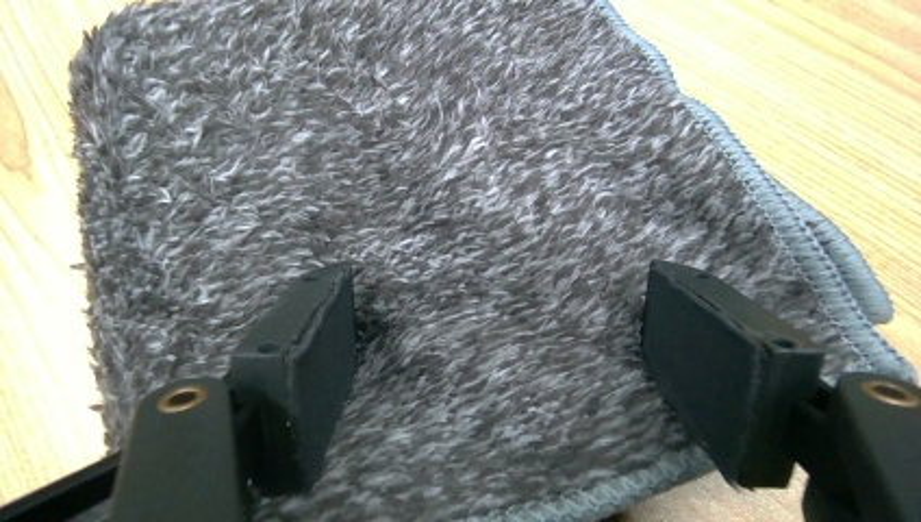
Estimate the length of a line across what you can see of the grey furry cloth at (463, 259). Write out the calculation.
Real span: about 15.2 cm
Edge pixels: (87, 259), (859, 259)
Apparent span = 859 - 87 = 772 px
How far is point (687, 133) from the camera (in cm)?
10.4
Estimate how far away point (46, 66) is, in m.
0.153
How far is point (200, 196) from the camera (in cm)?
10.2
